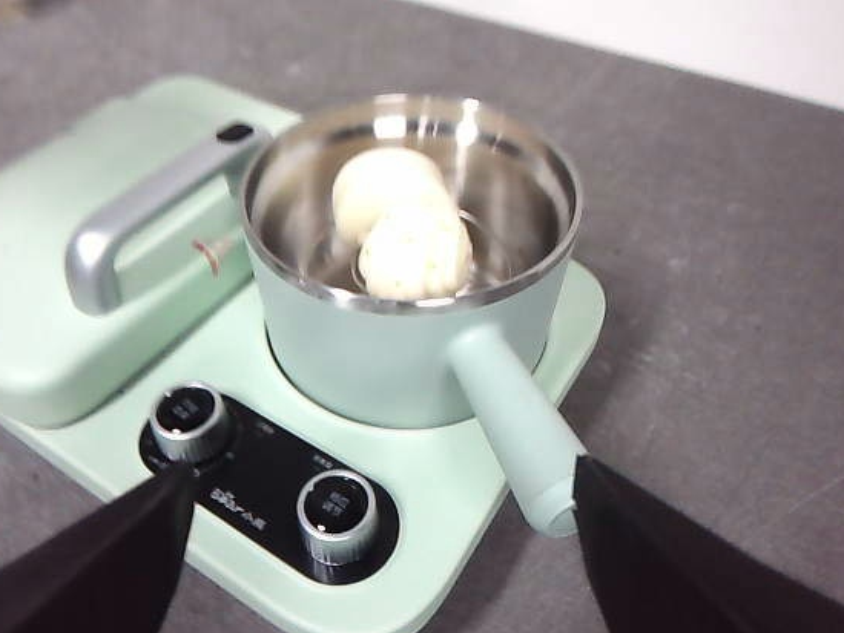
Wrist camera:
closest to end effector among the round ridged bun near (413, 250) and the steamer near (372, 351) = the steamer
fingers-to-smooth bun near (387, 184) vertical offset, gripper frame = 0.7 cm up
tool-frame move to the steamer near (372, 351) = 0.5 cm left / 4.8 cm down / 16.3 cm forward
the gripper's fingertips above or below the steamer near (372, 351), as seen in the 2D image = below
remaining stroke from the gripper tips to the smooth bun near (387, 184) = 24.5 cm
